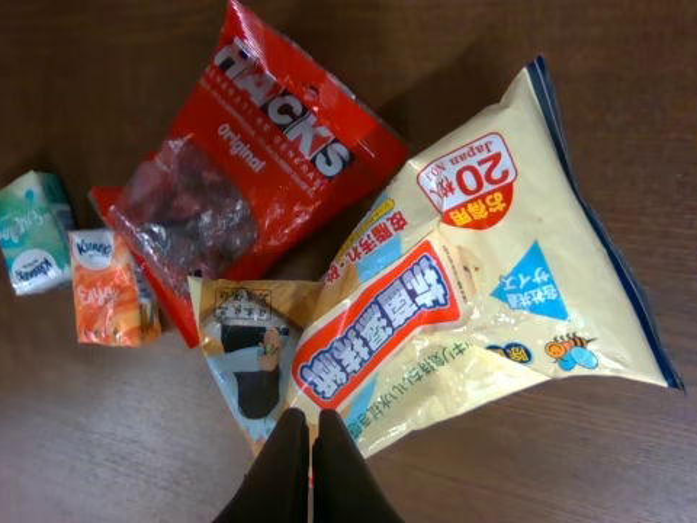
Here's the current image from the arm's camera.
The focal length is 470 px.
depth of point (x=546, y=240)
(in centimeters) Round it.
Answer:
18cm
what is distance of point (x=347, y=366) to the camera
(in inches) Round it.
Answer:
8in
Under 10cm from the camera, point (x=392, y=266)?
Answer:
no
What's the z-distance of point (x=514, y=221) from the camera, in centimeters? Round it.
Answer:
19cm
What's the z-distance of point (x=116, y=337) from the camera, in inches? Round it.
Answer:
11in
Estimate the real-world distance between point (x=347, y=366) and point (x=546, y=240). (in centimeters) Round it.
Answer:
9cm
